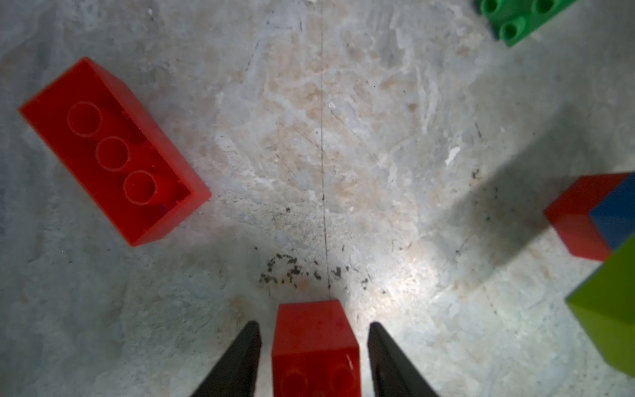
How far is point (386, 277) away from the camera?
118 millimetres

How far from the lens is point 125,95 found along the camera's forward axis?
9.3 cm

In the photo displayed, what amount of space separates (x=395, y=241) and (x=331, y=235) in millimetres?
35

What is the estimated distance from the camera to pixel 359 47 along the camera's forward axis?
0.384 ft

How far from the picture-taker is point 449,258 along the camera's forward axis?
12.1 centimetres

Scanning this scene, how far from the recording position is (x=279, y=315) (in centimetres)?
10.1

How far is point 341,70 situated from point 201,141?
0.079m

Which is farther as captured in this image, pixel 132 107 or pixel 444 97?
pixel 444 97

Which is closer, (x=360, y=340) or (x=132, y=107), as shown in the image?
(x=132, y=107)

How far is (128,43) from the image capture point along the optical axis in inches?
4.22

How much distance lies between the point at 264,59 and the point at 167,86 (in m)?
0.049

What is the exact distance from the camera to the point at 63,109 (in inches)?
3.25

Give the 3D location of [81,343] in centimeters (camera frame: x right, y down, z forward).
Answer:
(-11.1, 6.3, 10.6)

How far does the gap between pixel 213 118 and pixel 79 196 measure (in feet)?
0.235

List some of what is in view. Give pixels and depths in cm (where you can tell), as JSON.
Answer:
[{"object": "long red brick", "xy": [113, 151], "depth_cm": 8.4}, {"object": "small red lego brick", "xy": [314, 343]}]

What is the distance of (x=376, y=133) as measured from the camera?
0.386ft

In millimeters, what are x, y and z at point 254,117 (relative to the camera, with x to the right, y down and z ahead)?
(-30, -40, 112)
